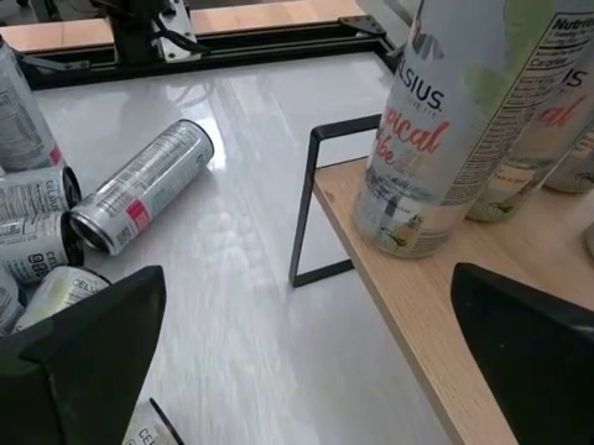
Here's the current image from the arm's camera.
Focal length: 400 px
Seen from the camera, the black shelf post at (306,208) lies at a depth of 0.288 m.
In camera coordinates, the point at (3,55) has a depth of 0.302 m.
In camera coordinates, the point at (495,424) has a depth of 0.177 m.
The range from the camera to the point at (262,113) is 0.530 m.
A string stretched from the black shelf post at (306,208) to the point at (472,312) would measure 0.194 m.
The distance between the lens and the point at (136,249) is 0.384 m.
